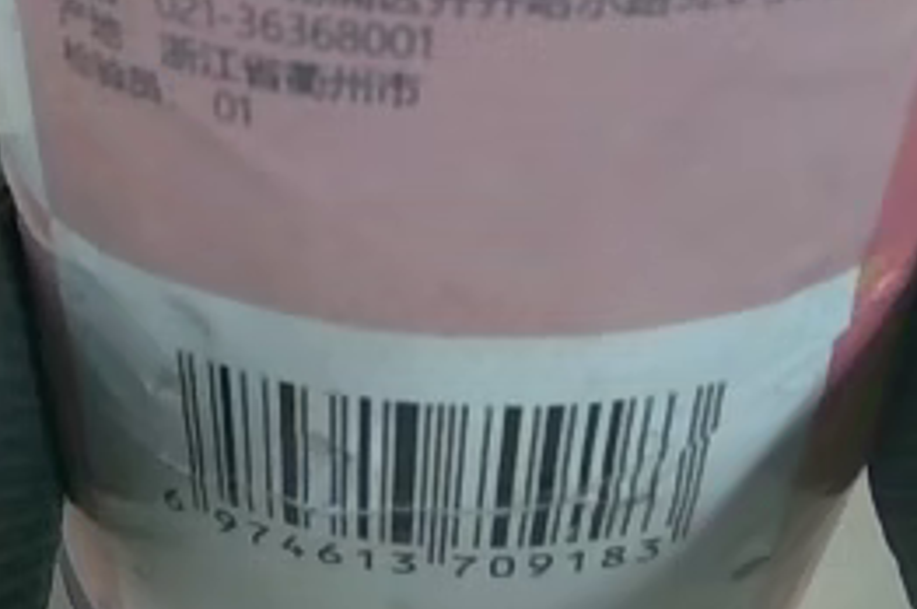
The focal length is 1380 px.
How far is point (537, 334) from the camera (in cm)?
6.1
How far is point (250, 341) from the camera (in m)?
0.063
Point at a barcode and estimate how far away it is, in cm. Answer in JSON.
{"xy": [442, 481], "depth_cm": 6.5}
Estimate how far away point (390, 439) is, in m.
0.064
